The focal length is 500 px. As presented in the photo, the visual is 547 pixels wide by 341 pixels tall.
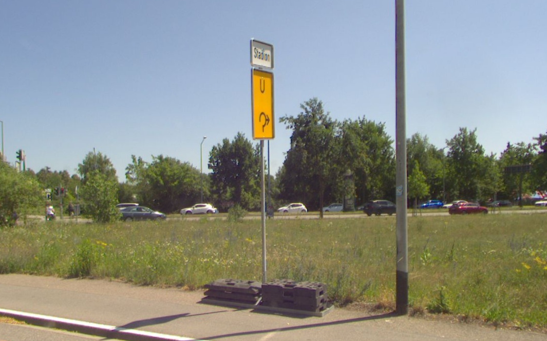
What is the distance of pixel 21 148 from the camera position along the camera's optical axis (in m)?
42.2

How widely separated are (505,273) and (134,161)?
214ft

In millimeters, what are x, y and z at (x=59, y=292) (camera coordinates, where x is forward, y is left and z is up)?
(7989, 3542, -1934)

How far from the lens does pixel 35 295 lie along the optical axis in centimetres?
767

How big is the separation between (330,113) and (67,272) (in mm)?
39876

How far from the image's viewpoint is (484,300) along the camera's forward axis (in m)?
6.61

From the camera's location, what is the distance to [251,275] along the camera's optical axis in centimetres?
911

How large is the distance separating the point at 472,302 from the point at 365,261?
18.4 ft

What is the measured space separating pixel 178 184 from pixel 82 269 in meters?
58.7

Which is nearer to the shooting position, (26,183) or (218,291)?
(218,291)

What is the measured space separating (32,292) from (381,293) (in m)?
5.60

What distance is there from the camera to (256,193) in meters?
79.0

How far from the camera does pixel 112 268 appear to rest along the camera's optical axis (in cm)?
949

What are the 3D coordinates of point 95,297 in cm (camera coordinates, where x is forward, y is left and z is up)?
(761, 280, -191)

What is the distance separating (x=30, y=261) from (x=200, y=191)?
64.3 metres

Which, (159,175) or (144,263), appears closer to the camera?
(144,263)

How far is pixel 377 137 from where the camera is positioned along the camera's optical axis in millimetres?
74012

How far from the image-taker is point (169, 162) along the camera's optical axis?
7168 cm

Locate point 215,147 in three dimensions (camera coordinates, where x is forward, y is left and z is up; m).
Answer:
(70.95, 8.18, 3.00)

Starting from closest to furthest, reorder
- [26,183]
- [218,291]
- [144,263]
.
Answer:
[218,291] < [144,263] < [26,183]

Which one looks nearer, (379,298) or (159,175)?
(379,298)

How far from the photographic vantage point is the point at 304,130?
45534mm

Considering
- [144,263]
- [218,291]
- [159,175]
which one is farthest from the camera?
[159,175]
